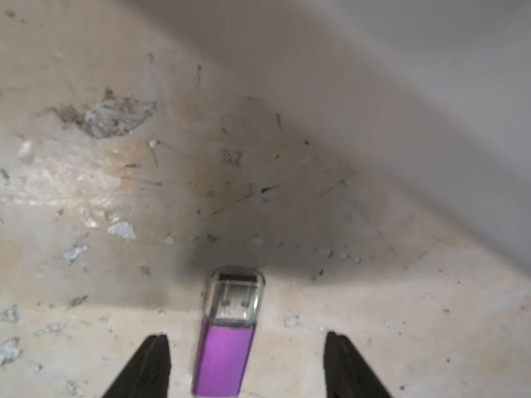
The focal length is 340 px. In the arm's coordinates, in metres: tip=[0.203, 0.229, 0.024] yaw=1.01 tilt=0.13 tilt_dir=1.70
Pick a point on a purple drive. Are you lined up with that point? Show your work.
Purple drive: at (237, 286)
Spot straight below the gripper: (232, 326)
Offset right in the image ≈ 0.001 m
Offset up in the image ≈ 0.013 m
Image right, in the arm's axes = (cos(yaw), sin(yaw)) = (cos(1.01), sin(1.01)) = (0.532, 0.847)
Image up, in the arm's axes = (-sin(yaw), cos(yaw)) = (-0.847, 0.532)
Move = offset right × image right + offset up × image up = 0.001 × (0.532, 0.847) + 0.013 × (-0.847, 0.532) = (-0.010, 0.008) m
New position = tip + move = (0.203, 0.229) + (-0.010, 0.008) = (0.193, 0.237) m
Length of the move = √((-0.010)² + 0.008²) = 0.013 m
Lined up (within 0.02 m)? 0.013 < 0.02, so yes
